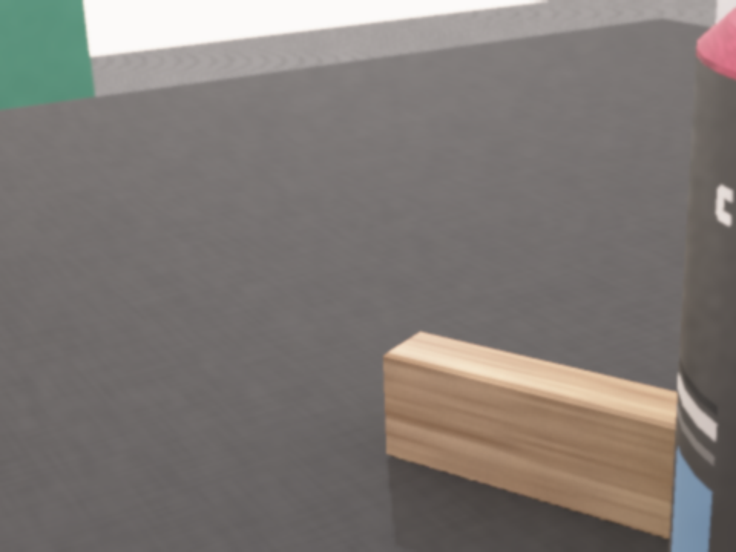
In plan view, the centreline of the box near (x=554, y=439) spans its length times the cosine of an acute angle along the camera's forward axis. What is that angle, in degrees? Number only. 54
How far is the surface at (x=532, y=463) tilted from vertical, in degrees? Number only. 0
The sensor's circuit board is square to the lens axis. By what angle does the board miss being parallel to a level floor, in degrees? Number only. 69
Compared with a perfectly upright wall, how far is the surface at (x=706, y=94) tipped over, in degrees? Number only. 0
